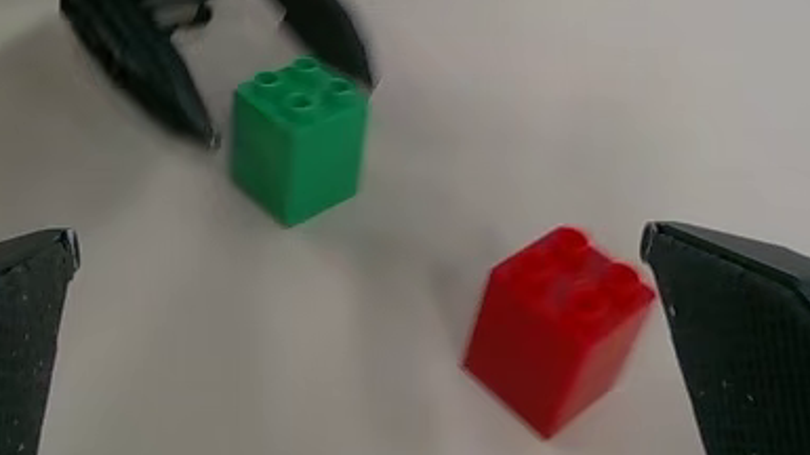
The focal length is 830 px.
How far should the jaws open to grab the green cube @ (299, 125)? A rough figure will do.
41 millimeters
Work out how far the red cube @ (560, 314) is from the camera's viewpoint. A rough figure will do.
193 millimeters
